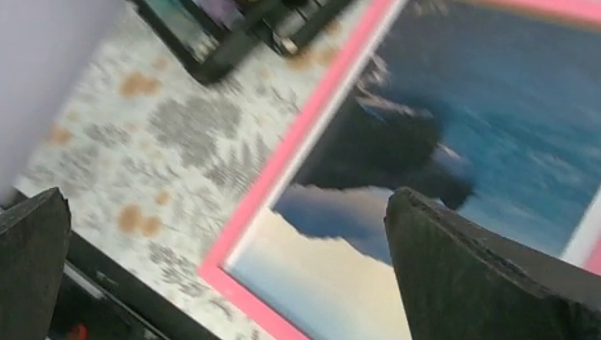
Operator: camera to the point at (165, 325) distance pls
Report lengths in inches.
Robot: 25.0 inches.
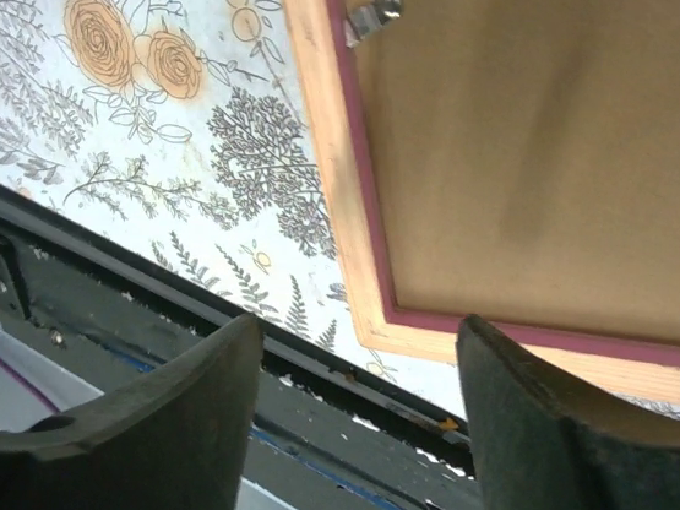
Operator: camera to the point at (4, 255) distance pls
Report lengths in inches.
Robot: 14.3 inches.
